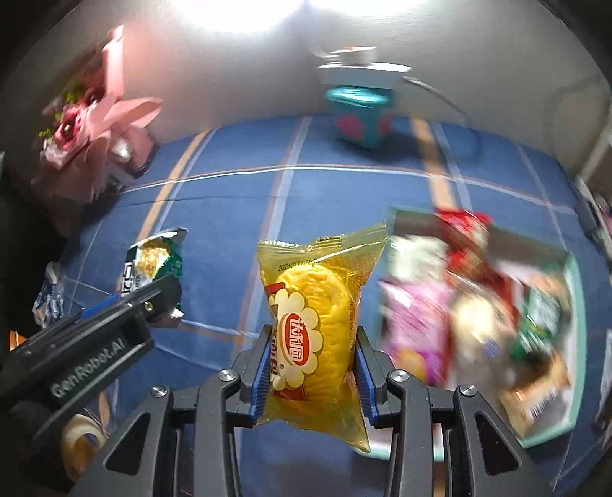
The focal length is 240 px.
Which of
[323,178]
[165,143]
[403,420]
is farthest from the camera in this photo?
[165,143]

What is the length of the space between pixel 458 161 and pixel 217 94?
43.1cm

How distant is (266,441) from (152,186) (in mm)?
453

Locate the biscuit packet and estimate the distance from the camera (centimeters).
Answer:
(153,264), 13.2 centimeters

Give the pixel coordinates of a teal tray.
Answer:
(574, 306)

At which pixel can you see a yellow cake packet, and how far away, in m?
(312,325), 0.092 m

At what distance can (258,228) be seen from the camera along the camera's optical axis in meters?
0.268

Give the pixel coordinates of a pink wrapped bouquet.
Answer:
(88, 126)

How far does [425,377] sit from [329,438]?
10.2 centimetres

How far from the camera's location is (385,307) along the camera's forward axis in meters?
0.182

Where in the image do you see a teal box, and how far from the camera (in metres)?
(362, 115), 0.252 metres

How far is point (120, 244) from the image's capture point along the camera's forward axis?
30.9cm

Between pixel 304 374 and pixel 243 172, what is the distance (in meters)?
0.306

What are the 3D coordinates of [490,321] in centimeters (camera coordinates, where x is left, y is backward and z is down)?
(-14.0, -14.0, 4.1)

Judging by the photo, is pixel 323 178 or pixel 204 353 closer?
pixel 204 353

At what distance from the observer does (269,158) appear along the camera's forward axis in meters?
0.320

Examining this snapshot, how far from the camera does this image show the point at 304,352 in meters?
0.091

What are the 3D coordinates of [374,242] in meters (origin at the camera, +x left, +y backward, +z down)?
(-0.034, -0.119, -0.014)

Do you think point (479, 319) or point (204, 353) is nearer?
point (479, 319)

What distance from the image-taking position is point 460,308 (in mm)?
160

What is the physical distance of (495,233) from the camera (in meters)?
0.194

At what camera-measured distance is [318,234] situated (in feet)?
0.827
